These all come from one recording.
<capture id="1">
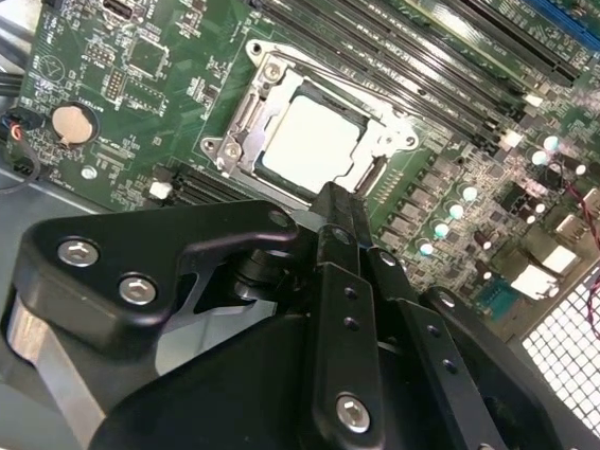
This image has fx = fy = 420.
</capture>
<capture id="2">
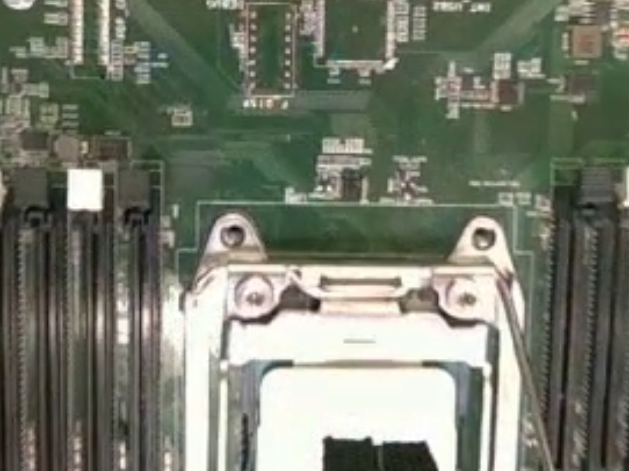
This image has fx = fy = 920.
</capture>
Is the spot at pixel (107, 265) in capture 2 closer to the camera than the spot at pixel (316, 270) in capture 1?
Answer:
No.
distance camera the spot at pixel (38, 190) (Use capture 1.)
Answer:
About 0.233 meters.
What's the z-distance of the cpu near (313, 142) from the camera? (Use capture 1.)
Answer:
About 0.223 meters.
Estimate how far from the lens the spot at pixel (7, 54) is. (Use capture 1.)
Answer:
About 0.224 meters.
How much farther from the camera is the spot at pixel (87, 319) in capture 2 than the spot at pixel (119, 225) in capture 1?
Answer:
0.126 meters.
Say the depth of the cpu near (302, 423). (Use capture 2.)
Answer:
About 0.209 meters.
